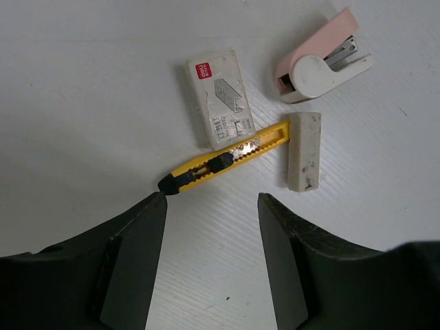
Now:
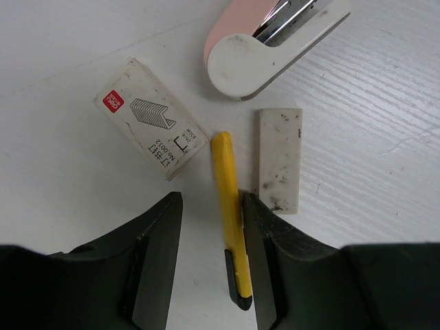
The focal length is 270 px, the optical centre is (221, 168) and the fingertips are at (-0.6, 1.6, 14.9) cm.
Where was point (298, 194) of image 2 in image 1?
[319, 174]
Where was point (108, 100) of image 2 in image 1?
[200, 67]
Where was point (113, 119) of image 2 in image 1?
[196, 83]
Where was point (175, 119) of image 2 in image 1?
[242, 108]
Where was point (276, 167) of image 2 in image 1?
[309, 155]
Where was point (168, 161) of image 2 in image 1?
[223, 135]
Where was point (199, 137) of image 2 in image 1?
[252, 128]
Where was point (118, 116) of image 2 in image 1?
[202, 83]
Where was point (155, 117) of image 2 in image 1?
[229, 99]
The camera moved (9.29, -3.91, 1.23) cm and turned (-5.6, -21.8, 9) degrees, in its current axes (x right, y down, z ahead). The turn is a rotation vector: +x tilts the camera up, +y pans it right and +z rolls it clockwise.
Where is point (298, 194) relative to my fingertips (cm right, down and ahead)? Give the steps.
Match in image 1: (319, 174)
Lens distortion: small
With the camera's turn undone = (319, 174) rotated by (5.6, 21.8, -9) degrees = (460, 116)
Disparity in x = 460 - 298 = 162 px
Pixels from centre = 460 - 221 = 239 px
Depth = (focal length * move right - pixels from centre * move ahead) / disparity = (270 * 9.29 - 239 * 1.23) / 162 = (2508.3 - 293.97) / 162 = 2214.33 / 162 = 13.7 cm
Right of the camera = (x - centre x) * depth / focal length = (298 - 221) * 13.7 / 270 = 3.9 cm
Down from the camera = (y - centre y) * depth / focal length = (194 - 168) * 13.7 / 270 = 1.3 cm
From the fingertips = (right, down, depth) - fingertips = (3.9, 1.3, 13.7) - (-0.6, 1.6, 14.9) = (4.5, -0.3, -1.2) cm
Would closing now pinch that exact spot? maybe
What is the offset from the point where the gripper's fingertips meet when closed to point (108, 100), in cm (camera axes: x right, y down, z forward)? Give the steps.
Match in image 1: (200, 67)
Lens distortion: small
With the camera's turn undone = (200, 67) rotated by (5.6, 21.8, -9) degrees = (287, 28)
Disparity in x = 287 - 108 = 179 px
Pixels from centre = 287 - 221 = 66 px
Depth = (focal length * move right - pixels from centre * move ahead) / disparity = (270 * 9.29 - 66 * 1.23) / 179 = (2508.3 - 81.18) / 179 = 2427.12 / 179 = 13.6 cm
Right of the camera = (x - centre x) * depth / focal length = (108 - 221) * 13.6 / 270 = -5.7 cm
Down from the camera = (y - centre y) * depth / focal length = (100 - 168) * 13.6 / 270 = -3.4 cm
From the fingertips = (right, down, depth) - fingertips = (-5.7, -3.4, 13.6) - (-0.6, 1.6, 14.9) = (-5.1, -5.0, -1.3) cm
Would closing now pinch that exact spot? no
